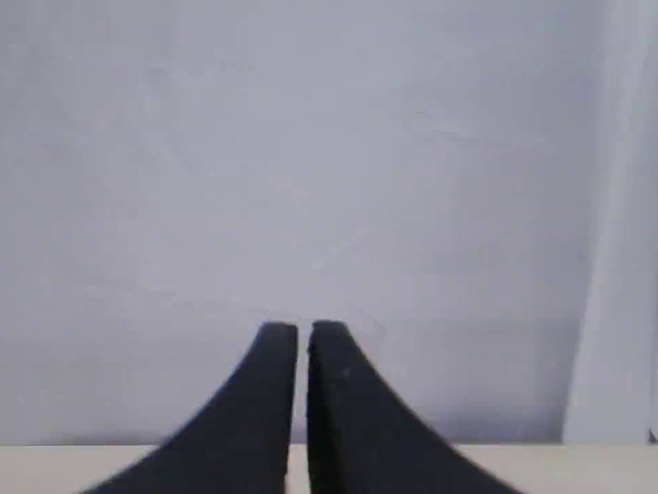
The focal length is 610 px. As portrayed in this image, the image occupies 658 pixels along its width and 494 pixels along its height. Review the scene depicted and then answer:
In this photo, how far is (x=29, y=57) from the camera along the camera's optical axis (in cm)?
62.0

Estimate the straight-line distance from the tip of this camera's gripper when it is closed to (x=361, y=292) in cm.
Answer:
58.5

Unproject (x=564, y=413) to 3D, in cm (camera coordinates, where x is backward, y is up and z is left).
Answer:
(-74.9, -19.5, -27.6)

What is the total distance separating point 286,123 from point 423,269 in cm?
22.5

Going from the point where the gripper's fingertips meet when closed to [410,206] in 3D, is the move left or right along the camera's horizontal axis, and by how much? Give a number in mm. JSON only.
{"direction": "right", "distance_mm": 94}

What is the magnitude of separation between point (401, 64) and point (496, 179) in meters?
0.16

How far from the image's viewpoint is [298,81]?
2.092 ft

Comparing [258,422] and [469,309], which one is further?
[469,309]

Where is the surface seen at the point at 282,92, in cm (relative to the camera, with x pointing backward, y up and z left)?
(-64.0, 16.2, 4.9)

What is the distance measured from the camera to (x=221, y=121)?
647 millimetres

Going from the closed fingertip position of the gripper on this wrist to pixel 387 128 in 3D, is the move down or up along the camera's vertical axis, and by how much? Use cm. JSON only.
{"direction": "up", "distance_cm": 15.0}

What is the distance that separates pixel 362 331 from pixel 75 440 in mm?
372

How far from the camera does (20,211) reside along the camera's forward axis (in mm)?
662

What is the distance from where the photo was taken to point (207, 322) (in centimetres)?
70.6

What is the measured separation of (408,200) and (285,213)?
137 mm

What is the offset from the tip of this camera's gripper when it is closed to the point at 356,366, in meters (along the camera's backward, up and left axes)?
(0.026, 0.005, -0.009)

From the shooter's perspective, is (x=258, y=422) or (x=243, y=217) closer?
(x=258, y=422)

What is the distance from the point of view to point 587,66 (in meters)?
0.65

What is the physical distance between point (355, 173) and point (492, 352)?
26.4cm

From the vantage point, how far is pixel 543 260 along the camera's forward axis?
0.70 meters

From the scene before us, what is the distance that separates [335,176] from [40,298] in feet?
1.20

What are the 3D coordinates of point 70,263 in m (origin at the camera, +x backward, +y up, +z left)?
(-0.681, -0.019, 0.293)

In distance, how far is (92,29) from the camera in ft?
2.02

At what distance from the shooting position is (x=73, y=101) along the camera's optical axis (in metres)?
0.63
